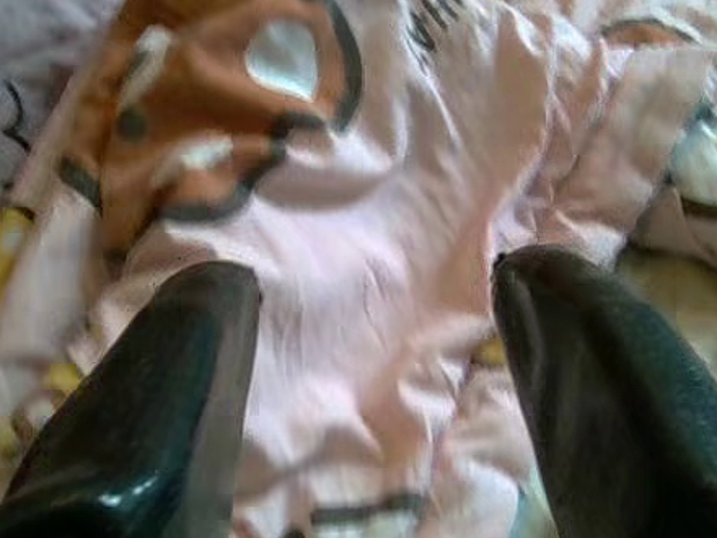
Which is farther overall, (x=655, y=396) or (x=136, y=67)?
(x=136, y=67)

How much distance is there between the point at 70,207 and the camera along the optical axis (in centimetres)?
27.7

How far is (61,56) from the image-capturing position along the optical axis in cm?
34.2

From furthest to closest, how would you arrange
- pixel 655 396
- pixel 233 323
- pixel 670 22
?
pixel 670 22
pixel 233 323
pixel 655 396

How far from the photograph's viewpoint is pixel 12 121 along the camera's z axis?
13.10 inches

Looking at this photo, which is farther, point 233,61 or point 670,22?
point 670,22

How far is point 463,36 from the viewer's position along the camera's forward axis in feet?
1.147

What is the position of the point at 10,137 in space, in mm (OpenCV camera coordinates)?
(-178, -67, 331)

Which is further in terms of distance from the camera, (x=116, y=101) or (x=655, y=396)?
(x=116, y=101)

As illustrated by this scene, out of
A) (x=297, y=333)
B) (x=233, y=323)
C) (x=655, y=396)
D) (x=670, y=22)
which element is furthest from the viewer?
(x=670, y=22)

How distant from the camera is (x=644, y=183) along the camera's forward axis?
1.127ft

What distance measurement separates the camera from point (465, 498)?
27.1cm

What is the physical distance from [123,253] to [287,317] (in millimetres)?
73

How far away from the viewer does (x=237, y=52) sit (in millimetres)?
288

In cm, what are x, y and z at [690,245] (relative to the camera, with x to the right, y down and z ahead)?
(18.1, -1.3, 35.1)

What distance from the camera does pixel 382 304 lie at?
1.014ft

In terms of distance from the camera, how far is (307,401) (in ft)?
0.897

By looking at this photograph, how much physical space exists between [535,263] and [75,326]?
21.9cm

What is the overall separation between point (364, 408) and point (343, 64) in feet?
0.543

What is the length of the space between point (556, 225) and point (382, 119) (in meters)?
0.107

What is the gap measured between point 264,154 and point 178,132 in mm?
38

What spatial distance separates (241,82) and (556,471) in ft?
0.798

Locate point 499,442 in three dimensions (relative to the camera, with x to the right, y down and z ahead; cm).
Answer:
(6.3, 7.8, 28.7)
